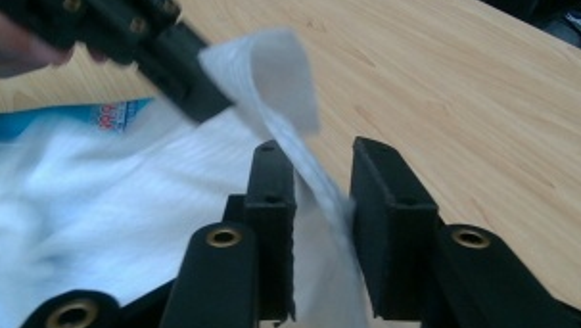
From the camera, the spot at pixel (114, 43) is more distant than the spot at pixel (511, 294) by 0.095 metres.
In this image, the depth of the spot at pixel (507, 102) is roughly 0.356 metres.
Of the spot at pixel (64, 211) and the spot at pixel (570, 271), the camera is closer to the spot at pixel (64, 211).
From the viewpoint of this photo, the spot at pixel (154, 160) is 0.207 metres away.
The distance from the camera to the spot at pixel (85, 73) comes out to 0.367 metres.
